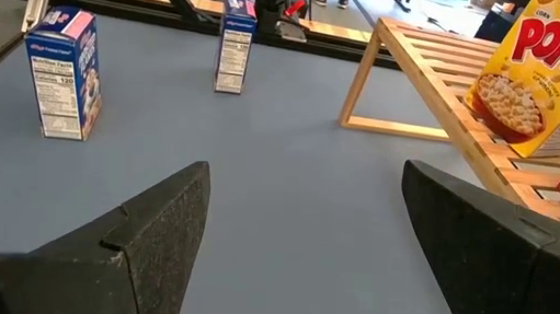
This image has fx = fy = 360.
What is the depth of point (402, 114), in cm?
62.0
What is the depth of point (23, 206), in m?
0.316
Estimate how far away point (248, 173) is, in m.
0.417
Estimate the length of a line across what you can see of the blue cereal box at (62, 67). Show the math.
True span: about 13.6 cm
Edge pixels: (58, 7), (68, 138)
Span in the image = sqrt((68 - 58)^2 + (138 - 7)^2) = 131 px
